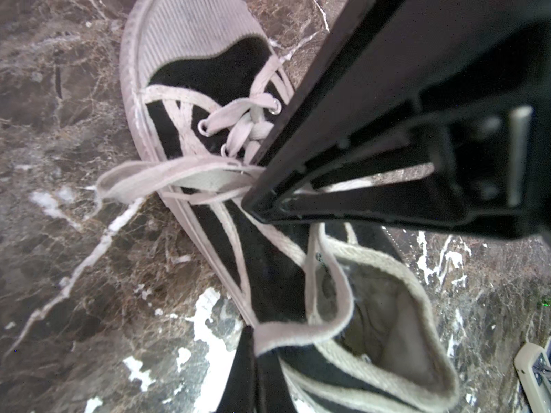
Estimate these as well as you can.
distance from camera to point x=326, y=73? About 0.065 m.
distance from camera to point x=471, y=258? About 0.268 m.
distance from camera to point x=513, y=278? About 0.301 m.
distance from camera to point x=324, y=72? About 0.065 m.
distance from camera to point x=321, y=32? About 0.204 m.
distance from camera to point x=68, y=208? About 0.113 m.
